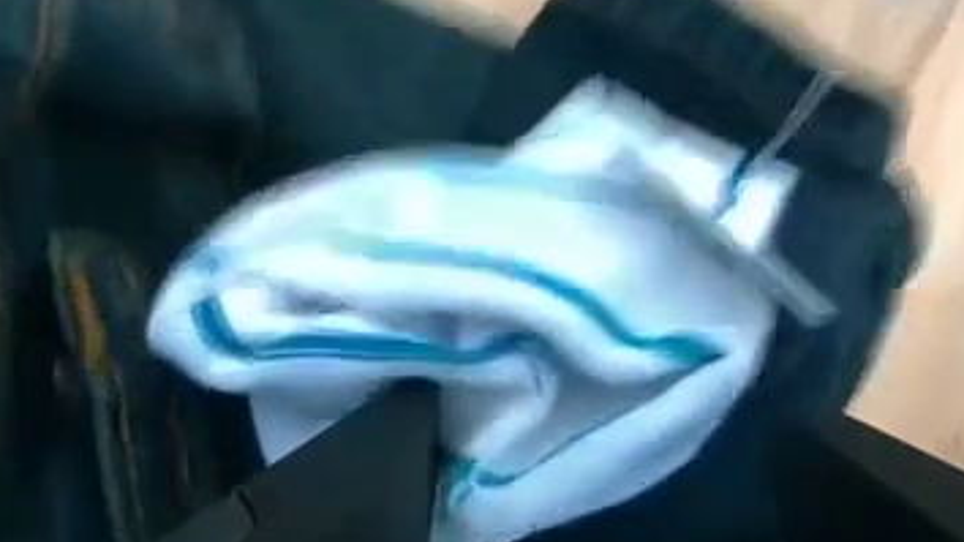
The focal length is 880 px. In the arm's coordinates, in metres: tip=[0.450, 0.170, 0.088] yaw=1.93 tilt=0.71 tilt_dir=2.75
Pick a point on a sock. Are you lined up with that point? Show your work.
Sock: at (461, 505)
Where the gripper would land if lowered vertically: (372, 434)
Offset right in the image ≈ -0.007 m (as if seen from straight overhead; perspective puts the point's pixel right of the landing spot)
Offset up in the image ≈ -0.009 m
Image right, in the arm's axes = (cos(yaw), sin(yaw)) = (cos(1.93), sin(1.93)) = (-0.352, 0.936)
Image up, in the arm's axes = (-sin(yaw), cos(yaw)) = (-0.936, -0.352)
Move = offset right × image right + offset up × image up = -0.007 × (-0.352, 0.936) + (-0.009) × (-0.936, -0.352) = (0.011, -0.003) m
Goal = tip + move = (0.450, 0.170) + (0.011, -0.003) = (0.461, 0.167) m
Length of the move = √(0.011² + (-0.003)²) = 0.011 m
Lined up (within 0.02 m)? 0.011 < 0.02, so yes
